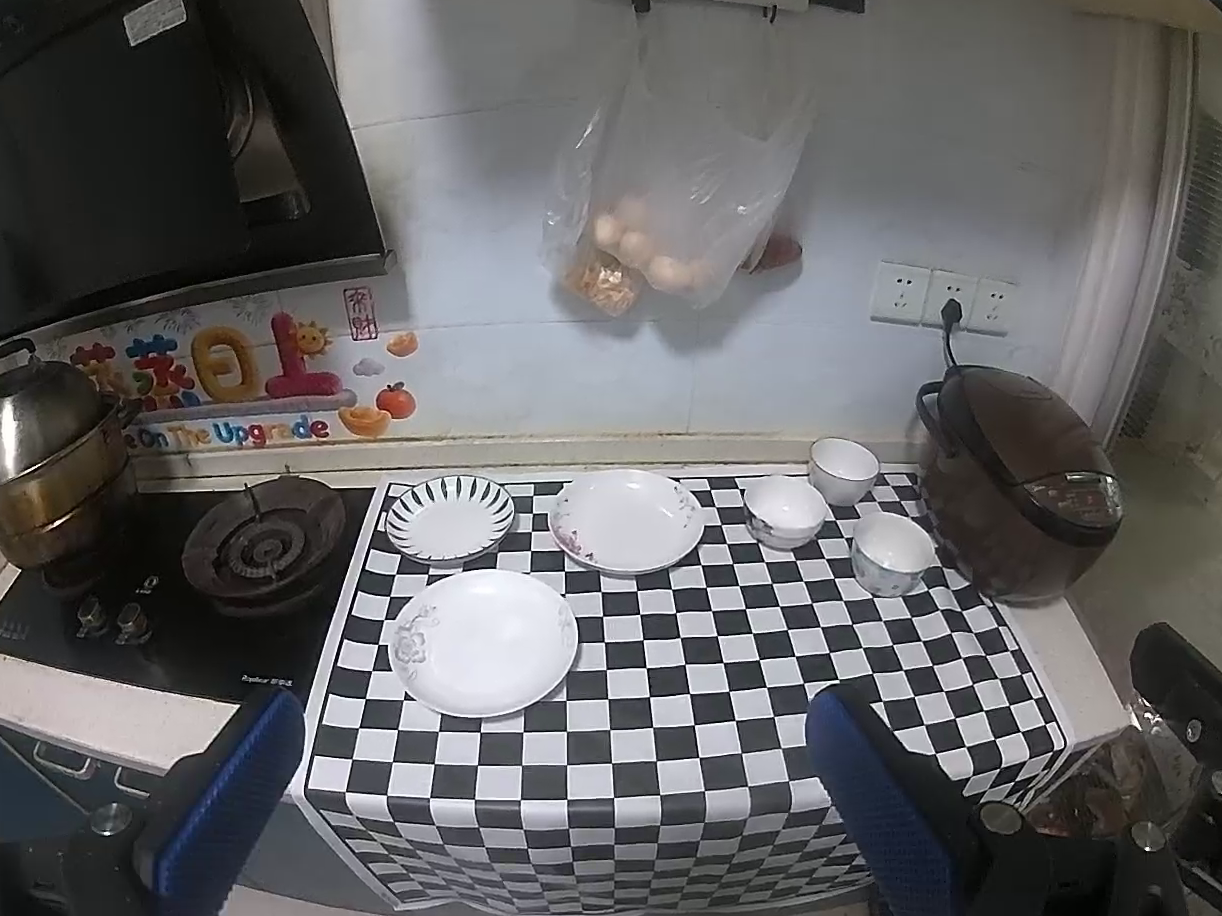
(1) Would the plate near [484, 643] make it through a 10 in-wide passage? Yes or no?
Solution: Yes.
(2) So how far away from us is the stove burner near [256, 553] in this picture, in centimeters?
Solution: 78.1 cm.
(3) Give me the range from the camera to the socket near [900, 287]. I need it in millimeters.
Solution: 729 mm.
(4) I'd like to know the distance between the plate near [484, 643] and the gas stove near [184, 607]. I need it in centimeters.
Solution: 42.6 cm.
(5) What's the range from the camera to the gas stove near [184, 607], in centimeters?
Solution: 72.2 cm.
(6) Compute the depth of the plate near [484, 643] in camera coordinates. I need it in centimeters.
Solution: 68.0 cm.
